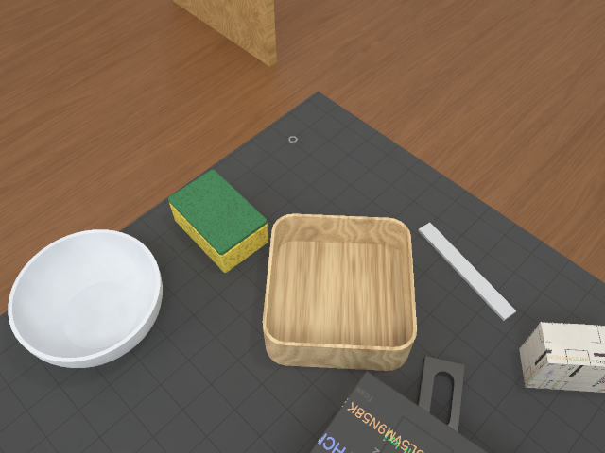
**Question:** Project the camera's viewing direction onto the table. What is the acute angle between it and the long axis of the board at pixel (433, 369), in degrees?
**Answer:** 15

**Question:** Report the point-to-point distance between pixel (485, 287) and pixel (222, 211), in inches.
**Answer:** 10.6

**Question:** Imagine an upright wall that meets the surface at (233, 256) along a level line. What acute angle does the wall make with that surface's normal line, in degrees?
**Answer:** 90

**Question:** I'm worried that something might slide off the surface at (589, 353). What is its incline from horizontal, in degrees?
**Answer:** 0

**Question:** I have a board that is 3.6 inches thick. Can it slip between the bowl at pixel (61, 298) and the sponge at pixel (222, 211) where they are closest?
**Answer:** no

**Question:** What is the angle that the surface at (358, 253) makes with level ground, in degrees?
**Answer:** 0

